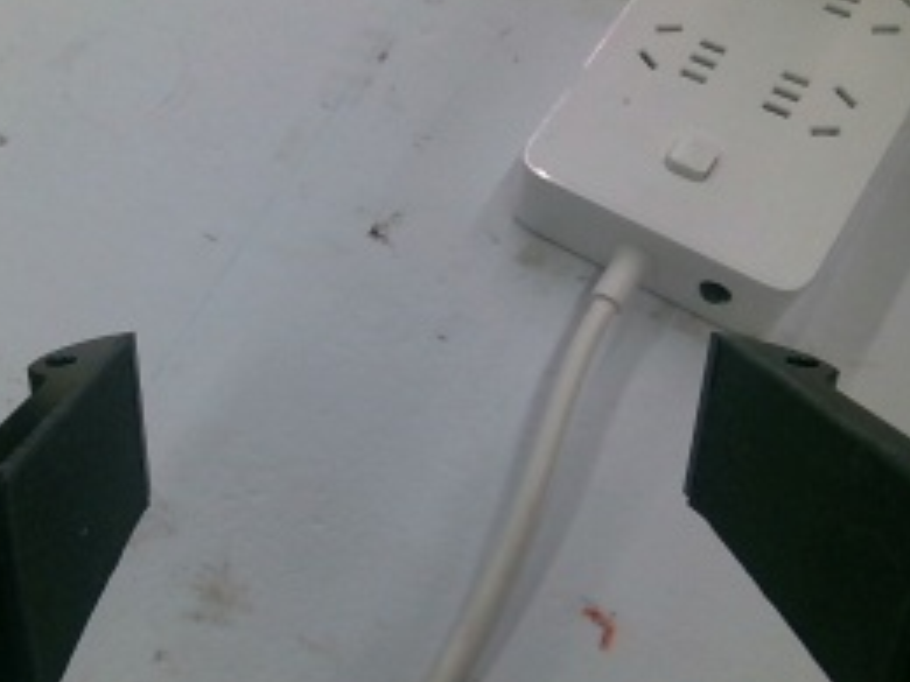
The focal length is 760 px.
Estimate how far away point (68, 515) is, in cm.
8.3
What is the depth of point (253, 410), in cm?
23.6
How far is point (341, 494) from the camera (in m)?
0.222
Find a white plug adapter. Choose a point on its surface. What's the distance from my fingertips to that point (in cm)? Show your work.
Where the fingertips would meet: pixel (415, 421), depth ≈ 11.4 cm
White plug adapter: pixel (708, 148), depth ≈ 21.4 cm
Forward = object depth − fingertip depth = 21.4 − 11.4 = 10.0 cm
Right of the fingertips ≈ 9.2 cm
Down from the fingertips ≈ -7.1 cm
Straight-line distance = √(forward² + right² + down²) = √(10.0² + 9.2² + (-7.1)²) = 15.3 cm
